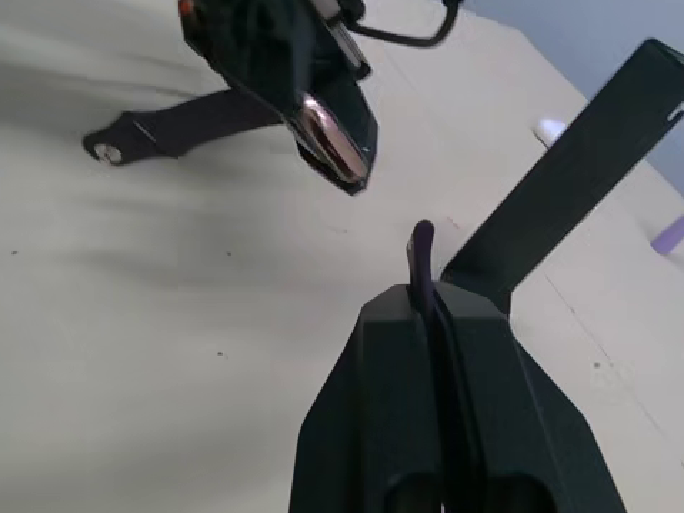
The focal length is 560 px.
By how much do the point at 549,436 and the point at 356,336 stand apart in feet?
0.090

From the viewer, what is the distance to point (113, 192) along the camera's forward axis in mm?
258

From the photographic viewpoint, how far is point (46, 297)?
8.20 inches

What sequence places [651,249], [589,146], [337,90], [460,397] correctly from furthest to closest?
[651,249] → [589,146] → [337,90] → [460,397]

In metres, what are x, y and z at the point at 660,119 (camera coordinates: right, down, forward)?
(0.139, -0.060, 0.234)

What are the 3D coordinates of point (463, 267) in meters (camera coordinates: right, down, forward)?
(0.069, 0.007, 0.312)

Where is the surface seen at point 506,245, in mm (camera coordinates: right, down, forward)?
(90, -6, 300)

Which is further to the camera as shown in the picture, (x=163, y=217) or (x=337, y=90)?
(x=163, y=217)

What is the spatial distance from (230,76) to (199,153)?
160 mm

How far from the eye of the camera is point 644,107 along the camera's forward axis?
0.231 metres

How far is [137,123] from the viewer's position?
0.270 m

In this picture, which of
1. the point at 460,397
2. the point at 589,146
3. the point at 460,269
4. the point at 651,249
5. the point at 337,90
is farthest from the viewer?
the point at 651,249

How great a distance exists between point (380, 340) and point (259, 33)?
4.27 inches

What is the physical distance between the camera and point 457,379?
67 millimetres

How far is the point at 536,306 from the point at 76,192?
0.276 meters

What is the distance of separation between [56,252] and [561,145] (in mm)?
223

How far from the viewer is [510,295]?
0.328 metres

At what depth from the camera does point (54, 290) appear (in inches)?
8.33

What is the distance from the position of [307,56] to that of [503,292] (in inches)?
8.43

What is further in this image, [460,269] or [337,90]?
[460,269]

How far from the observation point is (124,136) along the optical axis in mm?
271

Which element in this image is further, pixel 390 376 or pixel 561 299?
pixel 561 299

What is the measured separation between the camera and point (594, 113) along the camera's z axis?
239 millimetres
